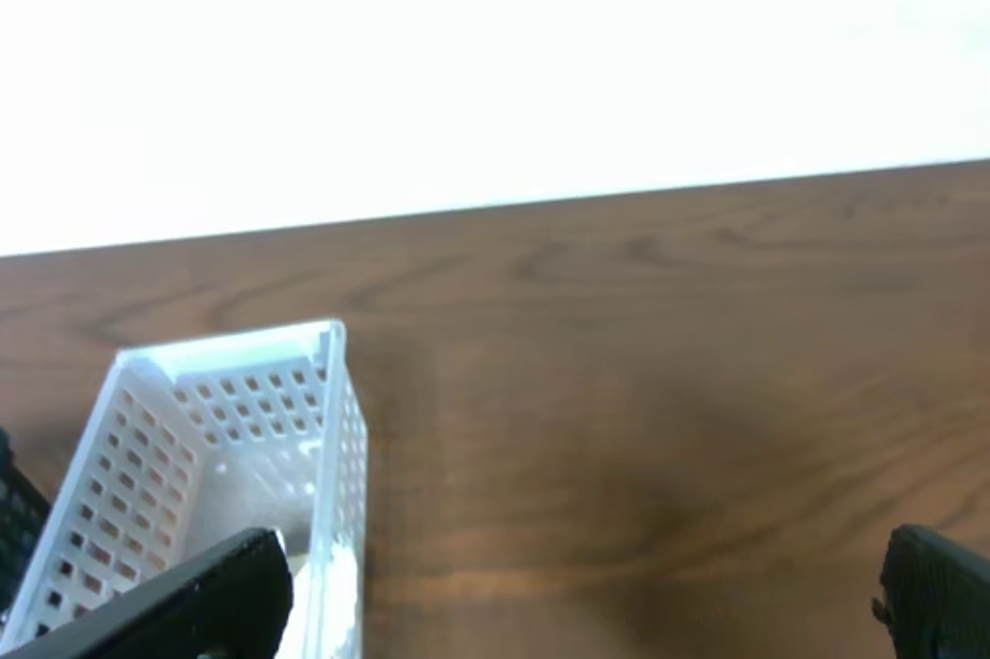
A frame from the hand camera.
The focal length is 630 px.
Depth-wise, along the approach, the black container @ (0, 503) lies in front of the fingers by 17.6 cm.
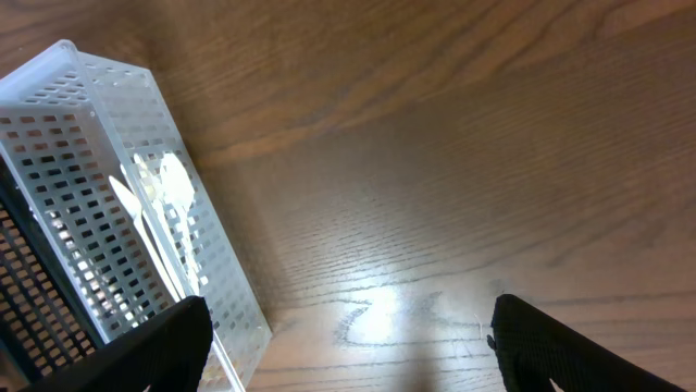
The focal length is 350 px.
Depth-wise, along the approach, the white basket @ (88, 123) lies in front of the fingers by 30.4 cm.
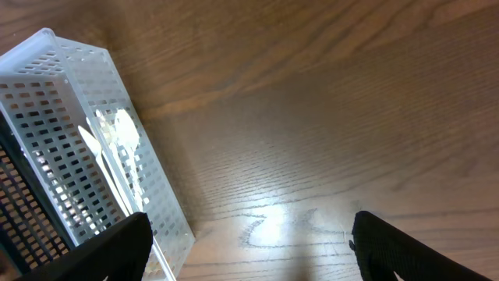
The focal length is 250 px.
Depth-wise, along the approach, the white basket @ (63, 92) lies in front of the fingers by 30.1 cm.
